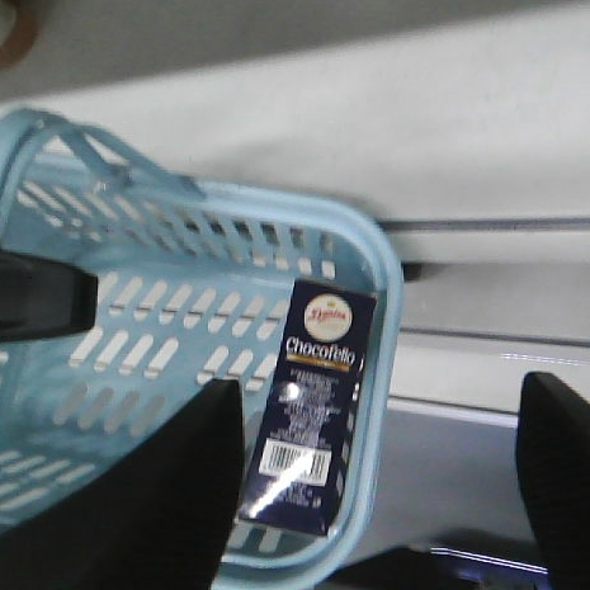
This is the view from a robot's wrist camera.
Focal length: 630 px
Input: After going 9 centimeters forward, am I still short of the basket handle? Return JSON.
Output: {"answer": true}
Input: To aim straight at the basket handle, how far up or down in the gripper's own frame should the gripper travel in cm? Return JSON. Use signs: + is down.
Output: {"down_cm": -2.8}
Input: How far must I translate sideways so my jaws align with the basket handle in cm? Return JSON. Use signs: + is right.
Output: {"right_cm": -14.0}
